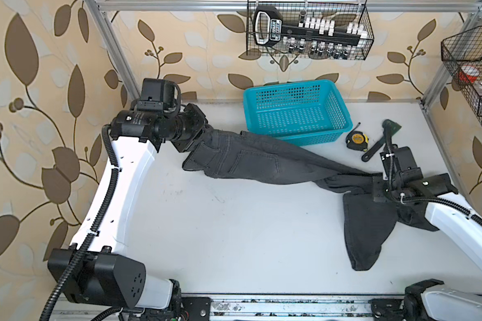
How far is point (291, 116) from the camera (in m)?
1.184
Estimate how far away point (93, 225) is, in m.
0.415
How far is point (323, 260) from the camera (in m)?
0.851
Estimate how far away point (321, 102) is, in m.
1.200
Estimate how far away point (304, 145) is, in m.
1.072
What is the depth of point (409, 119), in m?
1.167
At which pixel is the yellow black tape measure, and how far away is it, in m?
(357, 140), 1.066 m
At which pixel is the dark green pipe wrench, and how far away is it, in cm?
(391, 126), 112.9 cm
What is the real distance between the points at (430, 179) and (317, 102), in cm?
65.3
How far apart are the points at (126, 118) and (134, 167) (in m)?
0.096
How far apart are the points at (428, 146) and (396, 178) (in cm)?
54.1
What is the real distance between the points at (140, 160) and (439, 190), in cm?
54.5
